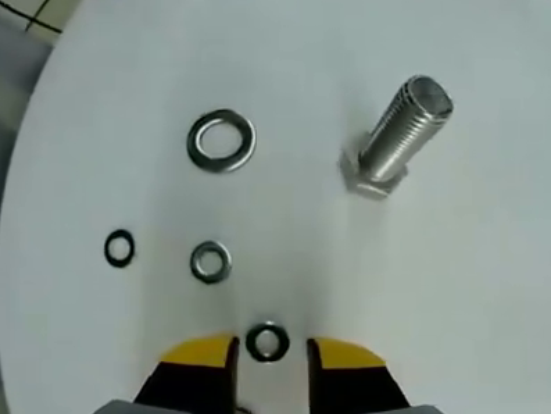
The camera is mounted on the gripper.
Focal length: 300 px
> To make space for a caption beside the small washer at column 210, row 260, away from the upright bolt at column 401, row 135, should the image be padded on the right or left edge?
left
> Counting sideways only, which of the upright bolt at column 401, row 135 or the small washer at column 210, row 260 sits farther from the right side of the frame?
the small washer
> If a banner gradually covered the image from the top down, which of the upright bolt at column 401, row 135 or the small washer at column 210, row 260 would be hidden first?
the upright bolt
